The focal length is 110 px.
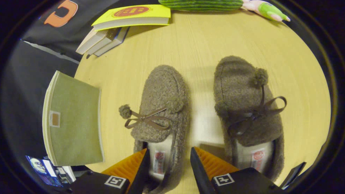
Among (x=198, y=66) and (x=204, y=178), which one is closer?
(x=204, y=178)

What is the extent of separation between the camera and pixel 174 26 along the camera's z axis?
298mm

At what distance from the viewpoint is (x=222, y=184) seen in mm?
50

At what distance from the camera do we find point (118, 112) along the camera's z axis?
0.842 feet

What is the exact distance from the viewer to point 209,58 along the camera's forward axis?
8.35 inches

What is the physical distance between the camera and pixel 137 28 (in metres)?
0.383

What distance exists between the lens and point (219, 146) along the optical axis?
15.3 cm

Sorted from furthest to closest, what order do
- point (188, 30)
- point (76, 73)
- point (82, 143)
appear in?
point (76, 73)
point (188, 30)
point (82, 143)

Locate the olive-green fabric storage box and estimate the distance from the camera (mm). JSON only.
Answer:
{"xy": [75, 120], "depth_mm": 213}

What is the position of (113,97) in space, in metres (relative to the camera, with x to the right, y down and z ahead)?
(-0.160, 0.000, 0.283)

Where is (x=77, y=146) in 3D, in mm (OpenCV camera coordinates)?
(-240, 133, 187)

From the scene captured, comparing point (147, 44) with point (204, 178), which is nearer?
point (204, 178)

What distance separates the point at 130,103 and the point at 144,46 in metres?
0.201

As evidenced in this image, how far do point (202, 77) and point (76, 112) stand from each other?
32.1cm

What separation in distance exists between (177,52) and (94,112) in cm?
29.5

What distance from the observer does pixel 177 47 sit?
255mm

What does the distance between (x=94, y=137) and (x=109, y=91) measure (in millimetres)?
160

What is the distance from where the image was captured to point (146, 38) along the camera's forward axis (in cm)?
32.2
